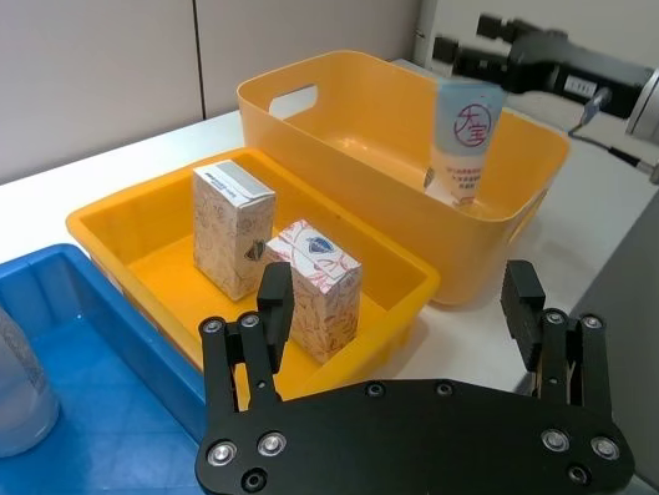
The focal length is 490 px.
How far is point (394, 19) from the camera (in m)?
0.794
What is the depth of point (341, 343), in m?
0.356
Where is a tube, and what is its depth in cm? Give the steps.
Pixel: (467, 141)
Opposite edges: (435, 134), (489, 147)
Size in pixels = sqrt((489 - 435)^2 + (147 - 134)^2) = 56 px
Actual size: about 5.0 cm
Depth = focal length * actual size / size in pixels = 490 * 5.0 / 56 = 43.8 cm
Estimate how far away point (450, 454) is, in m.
0.104
